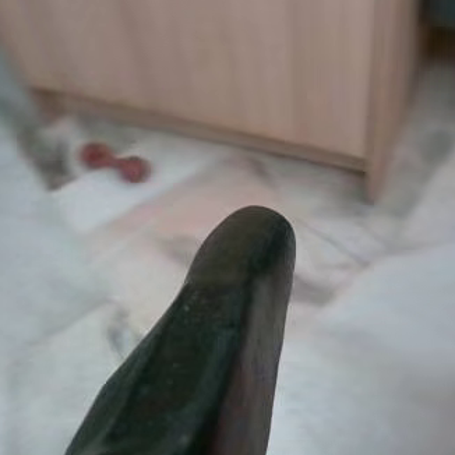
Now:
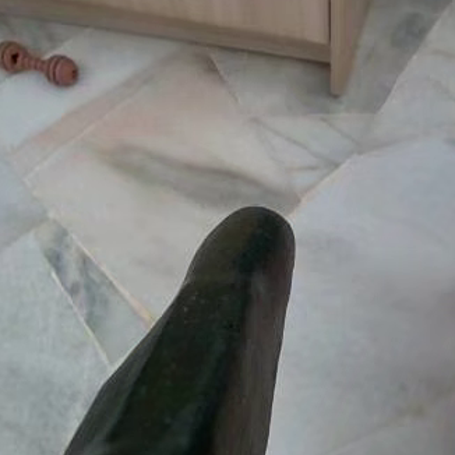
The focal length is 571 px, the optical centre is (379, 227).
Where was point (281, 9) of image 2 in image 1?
[328, 128]
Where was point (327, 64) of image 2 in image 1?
[363, 173]
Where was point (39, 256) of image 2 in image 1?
[101, 333]
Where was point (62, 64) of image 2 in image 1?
[134, 163]
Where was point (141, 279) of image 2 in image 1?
hidden
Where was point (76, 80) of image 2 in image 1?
[144, 177]
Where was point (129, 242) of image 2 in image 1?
hidden
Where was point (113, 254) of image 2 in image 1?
hidden
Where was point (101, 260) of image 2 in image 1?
hidden
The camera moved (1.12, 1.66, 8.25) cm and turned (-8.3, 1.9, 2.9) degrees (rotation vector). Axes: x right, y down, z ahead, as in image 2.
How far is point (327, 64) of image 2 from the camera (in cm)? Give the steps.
Same point in image 1: (363, 173)
Lens distortion: small
Corrected for the turn = (363, 173) rotated by (8.3, -1.9, -2.9) degrees = (338, 89)
Shift in y = 89 - 64 = 25 px
Pixels from centre = 89 - 227 = -138 px
Depth = (focal length * move down - pixels from centre * move ahead) / shift = (571 * 1.66 - (-138) * 8.25) / 25 = (947.86 - (-1138.5)) / 25 = 2086.36 / 25 = 83.5 cm
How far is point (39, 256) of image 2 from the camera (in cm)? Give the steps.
Same point in image 1: (101, 333)
Lens distortion: small
Corrected for the turn = (101, 333) rotated by (8.3, -1.9, -2.9) degrees = (86, 264)
Shift in x = 86 - 39 = 47 px
Pixels from centre = 86 - 379 = -293 px
Depth = (focal length * move right - pixels from centre * move ahead) / shift = (571 * 1.12 - (-293) * 8.25) / 47 = (639.52 - (-2417.25)) / 47 = 3056.77 / 47 = 65.0 cm
